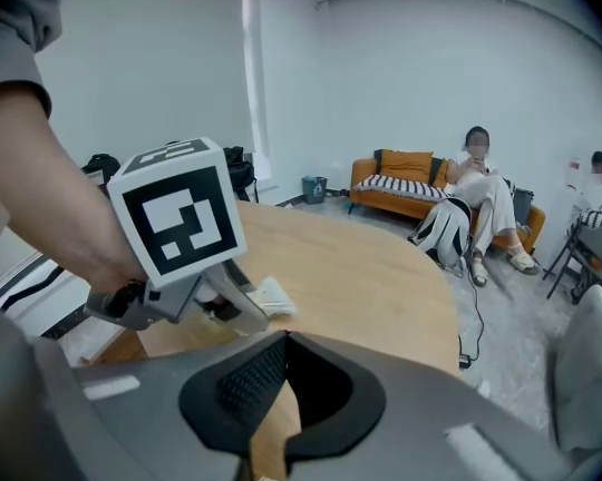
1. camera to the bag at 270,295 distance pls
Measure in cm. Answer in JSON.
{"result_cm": 20.9}
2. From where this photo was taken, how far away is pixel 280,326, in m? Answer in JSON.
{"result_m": 0.197}
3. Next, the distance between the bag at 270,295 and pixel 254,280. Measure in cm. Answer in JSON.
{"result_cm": 7.4}
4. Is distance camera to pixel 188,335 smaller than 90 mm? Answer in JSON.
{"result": false}
